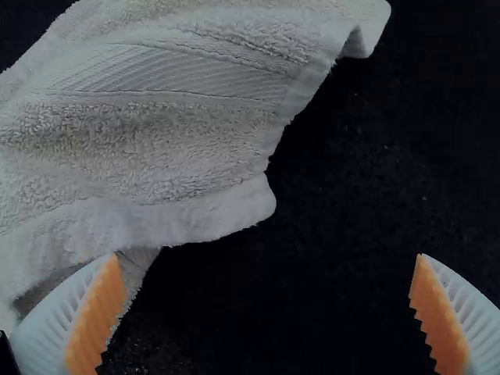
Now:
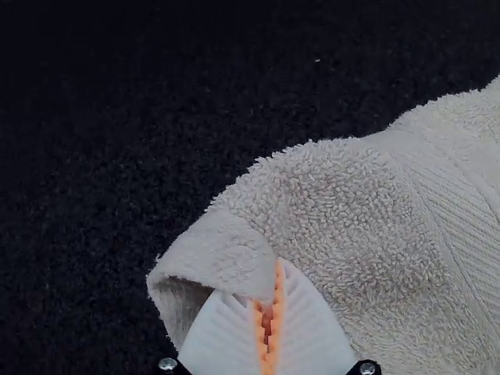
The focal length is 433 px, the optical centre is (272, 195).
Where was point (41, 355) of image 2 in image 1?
out of view
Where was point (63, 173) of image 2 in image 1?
out of view
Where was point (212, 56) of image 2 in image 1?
out of view
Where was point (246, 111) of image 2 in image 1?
out of view
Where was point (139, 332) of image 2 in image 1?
out of view
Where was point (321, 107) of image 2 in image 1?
out of view
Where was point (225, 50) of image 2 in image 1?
out of view
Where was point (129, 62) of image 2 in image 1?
out of view
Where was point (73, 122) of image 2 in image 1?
out of view
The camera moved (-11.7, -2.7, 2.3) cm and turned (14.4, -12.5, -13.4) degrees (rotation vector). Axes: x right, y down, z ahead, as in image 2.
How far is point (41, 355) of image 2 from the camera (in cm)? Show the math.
In image 1: out of view, so can't triangulate
Estimated depth ≈ 15.8 cm
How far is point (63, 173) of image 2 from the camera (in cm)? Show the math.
In image 1: out of view, so can't triangulate
Estimated depth ≈ 19.0 cm
